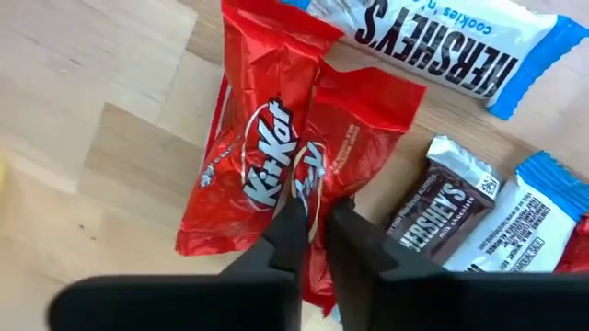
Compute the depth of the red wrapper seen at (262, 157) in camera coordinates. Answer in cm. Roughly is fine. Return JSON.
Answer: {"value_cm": 10}
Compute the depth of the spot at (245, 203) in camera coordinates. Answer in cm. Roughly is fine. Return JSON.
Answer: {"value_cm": 11}
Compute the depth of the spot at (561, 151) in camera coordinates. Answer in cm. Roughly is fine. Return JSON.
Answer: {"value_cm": 12}
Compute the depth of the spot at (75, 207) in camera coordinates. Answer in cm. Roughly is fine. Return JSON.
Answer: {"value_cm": 14}
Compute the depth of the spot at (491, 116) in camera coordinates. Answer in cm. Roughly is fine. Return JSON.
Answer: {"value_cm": 12}
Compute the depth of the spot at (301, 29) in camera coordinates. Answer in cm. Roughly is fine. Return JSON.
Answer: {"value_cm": 10}
